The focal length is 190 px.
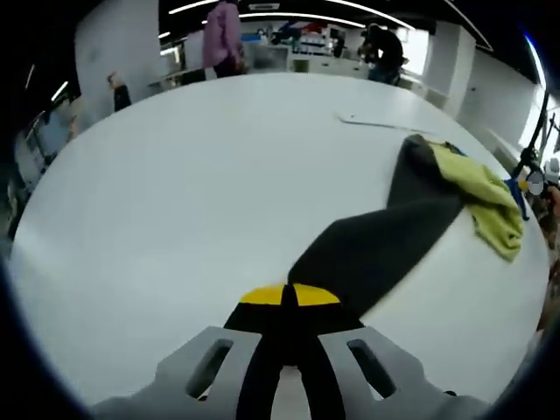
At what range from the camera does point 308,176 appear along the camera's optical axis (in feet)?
0.684

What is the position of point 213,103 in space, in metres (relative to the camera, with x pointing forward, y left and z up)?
(0.398, 0.193, 0.261)

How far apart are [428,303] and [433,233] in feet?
0.247

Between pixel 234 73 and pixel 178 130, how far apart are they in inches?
48.07

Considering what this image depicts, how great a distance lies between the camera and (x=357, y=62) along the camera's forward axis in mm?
1680

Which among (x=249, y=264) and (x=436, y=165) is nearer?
(x=249, y=264)

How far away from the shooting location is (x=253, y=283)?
12.9 centimetres

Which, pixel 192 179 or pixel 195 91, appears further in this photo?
pixel 195 91

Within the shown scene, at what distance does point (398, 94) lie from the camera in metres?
0.612

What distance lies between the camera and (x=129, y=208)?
171mm

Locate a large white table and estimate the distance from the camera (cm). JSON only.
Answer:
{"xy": [175, 192], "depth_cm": 18.9}

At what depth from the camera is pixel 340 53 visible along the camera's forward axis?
2.788m

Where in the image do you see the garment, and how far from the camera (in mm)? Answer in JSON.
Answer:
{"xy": [385, 241], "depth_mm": 145}

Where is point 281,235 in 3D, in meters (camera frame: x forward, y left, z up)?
(0.157, 0.006, -0.026)

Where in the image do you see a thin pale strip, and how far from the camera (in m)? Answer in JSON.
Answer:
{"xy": [376, 123], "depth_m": 0.328}

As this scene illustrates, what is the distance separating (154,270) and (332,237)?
6.32 inches

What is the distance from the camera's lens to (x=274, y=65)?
160.6cm

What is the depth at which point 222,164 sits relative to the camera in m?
0.222

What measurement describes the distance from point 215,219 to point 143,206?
0.107 metres

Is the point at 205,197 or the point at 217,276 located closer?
the point at 217,276
